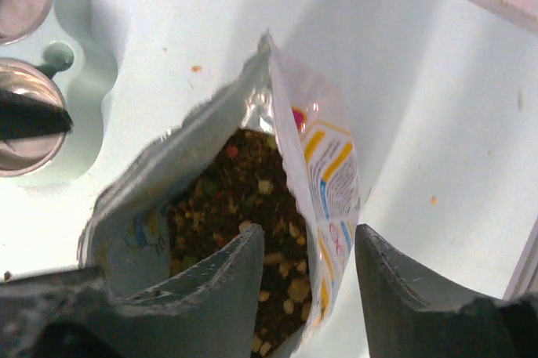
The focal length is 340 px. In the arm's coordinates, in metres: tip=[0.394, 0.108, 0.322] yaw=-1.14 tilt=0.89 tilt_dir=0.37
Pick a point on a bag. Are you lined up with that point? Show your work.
Bag: at (122, 244)
Where the gripper would land if lowered vertically: (298, 206)
Offset right in the picture ≈ -0.116 m
Offset up in the picture ≈ -0.017 m
Picture right, in the arm's axes = (cos(yaw), sin(yaw)) = (cos(-1.14), sin(-1.14)) = (0.418, -0.909)
Picture up, in the arm's axes = (-sin(yaw), cos(yaw)) = (0.909, 0.418)
Move = offset right × picture right + offset up × picture up = -0.116 × (0.418, -0.909) + (-0.017) × (0.909, 0.418) = (-0.064, 0.098) m
Target = tip + move = (0.394, 0.108) + (-0.064, 0.098) = (0.330, 0.206) m
Length of the move = √((-0.064)² + 0.098²) = 0.117 m
Lined up (within 0.02 m)? 0.117 ≥ 0.02, so no
